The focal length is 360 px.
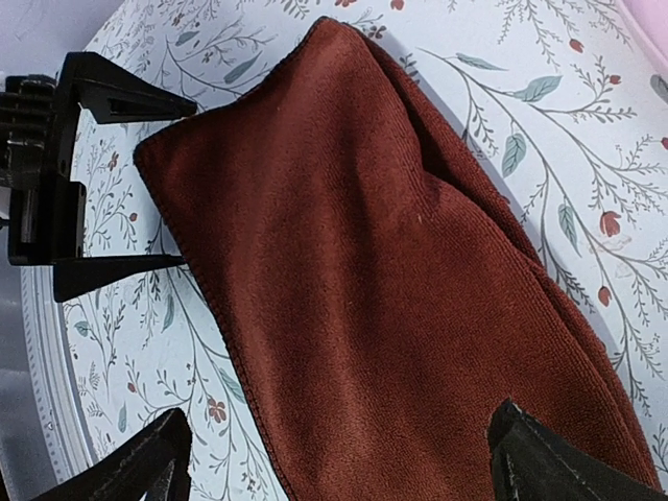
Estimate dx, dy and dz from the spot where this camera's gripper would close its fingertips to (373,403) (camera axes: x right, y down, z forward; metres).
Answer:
(0.014, 0.012, 0.045)

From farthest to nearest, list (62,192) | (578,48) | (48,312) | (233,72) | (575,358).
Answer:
(48,312)
(233,72)
(62,192)
(578,48)
(575,358)

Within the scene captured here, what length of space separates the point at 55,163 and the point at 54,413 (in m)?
0.313

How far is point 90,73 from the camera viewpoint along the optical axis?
0.483 feet

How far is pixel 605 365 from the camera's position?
0.343 ft

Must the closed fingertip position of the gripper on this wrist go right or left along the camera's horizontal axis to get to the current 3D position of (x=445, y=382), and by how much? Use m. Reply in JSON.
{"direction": "right", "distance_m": 0.042}

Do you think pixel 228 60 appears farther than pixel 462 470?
Yes

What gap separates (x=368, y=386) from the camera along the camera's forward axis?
0.141 m

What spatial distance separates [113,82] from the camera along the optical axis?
157mm

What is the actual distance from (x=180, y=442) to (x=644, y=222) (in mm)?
194

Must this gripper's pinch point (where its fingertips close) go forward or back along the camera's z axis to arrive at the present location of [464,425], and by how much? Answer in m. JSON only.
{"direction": "forward", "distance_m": 0.031}

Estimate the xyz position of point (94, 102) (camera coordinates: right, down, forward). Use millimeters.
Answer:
(-148, -89, 171)

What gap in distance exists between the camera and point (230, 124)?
194 millimetres

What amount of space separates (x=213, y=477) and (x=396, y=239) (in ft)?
0.595

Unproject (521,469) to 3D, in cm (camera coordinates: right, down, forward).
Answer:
(5.0, 6.0, 7.4)

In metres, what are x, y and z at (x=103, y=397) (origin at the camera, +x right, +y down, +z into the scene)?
(-0.196, 0.126, 0.239)

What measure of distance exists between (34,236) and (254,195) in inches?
4.85

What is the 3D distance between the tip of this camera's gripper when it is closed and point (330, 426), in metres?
0.061

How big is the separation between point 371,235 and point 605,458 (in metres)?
0.137

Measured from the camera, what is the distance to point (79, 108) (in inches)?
6.37

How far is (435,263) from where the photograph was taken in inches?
5.48

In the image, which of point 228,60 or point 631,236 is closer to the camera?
point 631,236

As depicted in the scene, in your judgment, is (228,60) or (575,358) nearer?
(575,358)

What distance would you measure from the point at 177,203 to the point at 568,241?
0.198 metres

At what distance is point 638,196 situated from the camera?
11.7 centimetres

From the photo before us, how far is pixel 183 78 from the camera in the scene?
0.854ft

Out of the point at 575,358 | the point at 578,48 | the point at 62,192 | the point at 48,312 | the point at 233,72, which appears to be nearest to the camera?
the point at 575,358
